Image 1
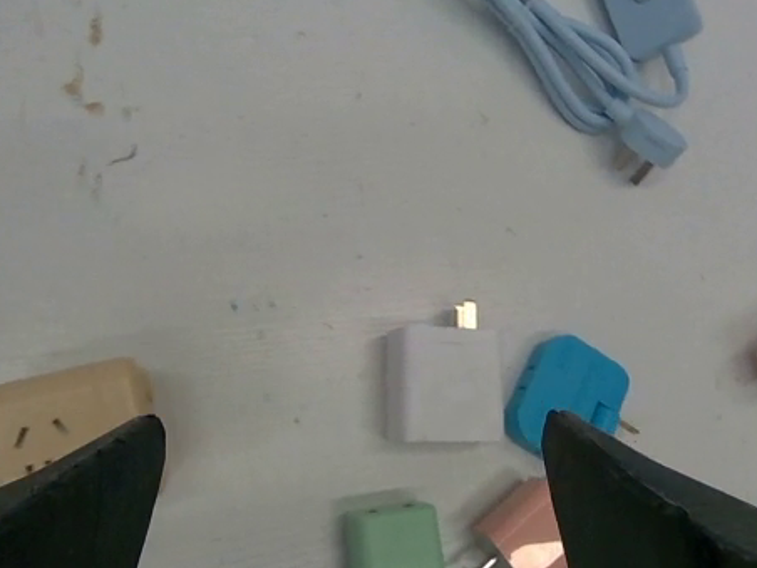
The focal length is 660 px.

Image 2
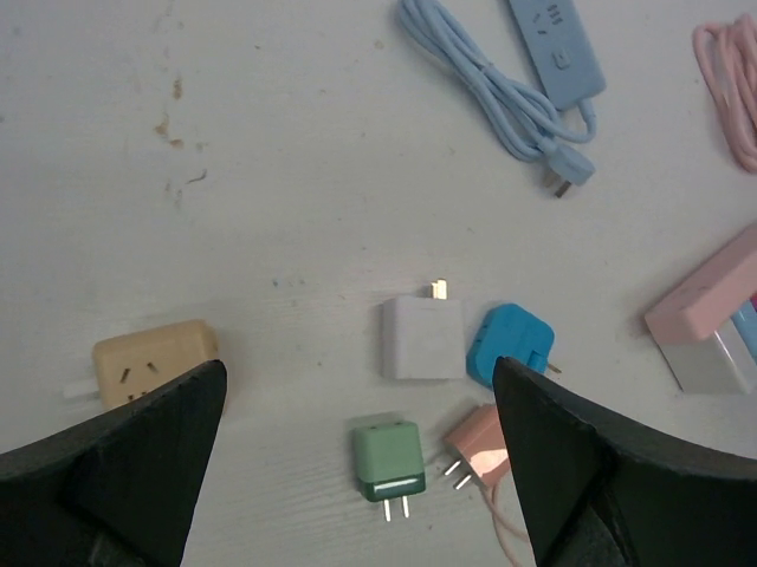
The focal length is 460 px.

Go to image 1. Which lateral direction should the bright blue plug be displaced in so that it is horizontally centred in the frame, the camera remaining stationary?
Left.
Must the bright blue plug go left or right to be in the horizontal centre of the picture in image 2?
Left.
